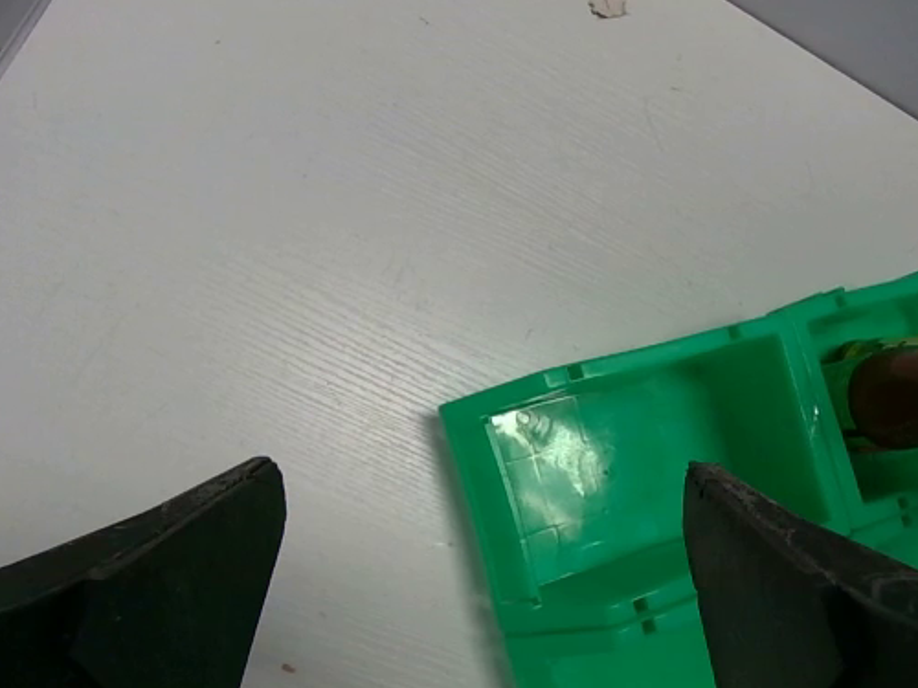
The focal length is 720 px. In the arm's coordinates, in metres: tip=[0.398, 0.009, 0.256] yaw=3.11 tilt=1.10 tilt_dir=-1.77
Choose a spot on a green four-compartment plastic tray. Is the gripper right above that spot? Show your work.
Green four-compartment plastic tray: pixel (575, 454)
Where the gripper would land: (357, 510)
Gap right in the image ≈ 0.120 m
Gap up in the image ≈ 0.033 m
Image right, in the arm's axes = (cos(yaw), sin(yaw)) = (cos(3.11), sin(3.11)) = (-1.000, 0.032)
Image up, in the arm's axes = (-sin(yaw), cos(yaw)) = (-0.032, -1.000)
Move = gap right × image right + gap up × image up = 0.120 × (-1.000, 0.032) + 0.033 × (-0.032, -1.000) = (-0.121, -0.029) m
Target = tip + move = (0.398, 0.009) + (-0.121, -0.029) = (0.277, -0.020) m
Length of the move = √((-0.121)² + (-0.029)²) = 0.124 m
Lined up (within 0.02 m)? 0.124 ≥ 0.02, so no
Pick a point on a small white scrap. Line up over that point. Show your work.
Small white scrap: pixel (606, 2)
Where the gripper would land: (357, 510)
Gap right in the image ≈ 0.141 m
Gap up in the image ≈ 0.322 m
Image right, in the arm's axes = (cos(yaw), sin(yaw)) = (cos(3.11), sin(3.11)) = (-1.000, 0.032)
Image up, in the arm's axes = (-sin(yaw), cos(yaw)) = (-0.032, -1.000)
Move = gap right × image right + gap up × image up = 0.141 × (-1.000, 0.032) + 0.322 × (-0.032, -1.000) = (-0.151, -0.317) m
Target = tip + move = (0.398, 0.009) + (-0.151, -0.317) = (0.247, -0.308) m
Length of the move = √((-0.151)² + (-0.317)²) = 0.351 m
Lined up before the move (within 0.02 m)? 0.351 ≥ 0.02, so no
